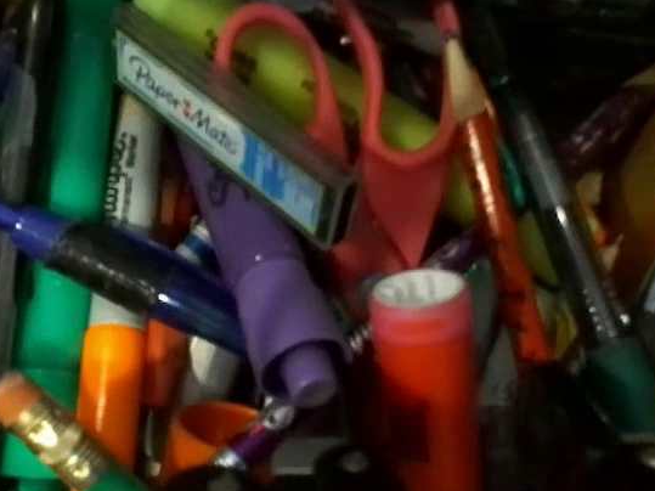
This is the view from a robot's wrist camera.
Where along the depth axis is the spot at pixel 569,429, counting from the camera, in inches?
Looks like 5.6 inches.

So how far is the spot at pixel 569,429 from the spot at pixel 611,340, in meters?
They're about 0.040 meters apart.

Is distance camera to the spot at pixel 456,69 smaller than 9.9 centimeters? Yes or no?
No

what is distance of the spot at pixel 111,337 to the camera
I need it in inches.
Around 7.3 inches.

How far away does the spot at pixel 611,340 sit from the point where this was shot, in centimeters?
It's roughly 17.6 centimeters from the lens.

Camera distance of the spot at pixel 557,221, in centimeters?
Approximately 18.6 centimeters.

